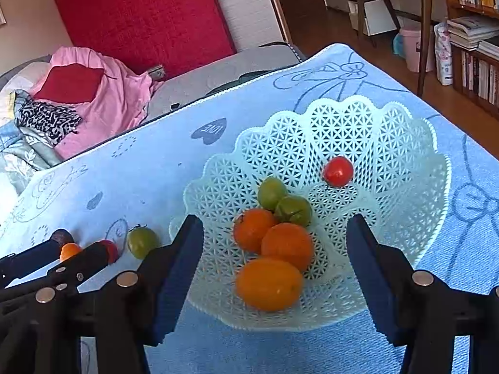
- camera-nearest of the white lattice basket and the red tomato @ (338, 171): the white lattice basket
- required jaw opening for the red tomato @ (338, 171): 2.7 cm
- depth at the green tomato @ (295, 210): 23.0 cm
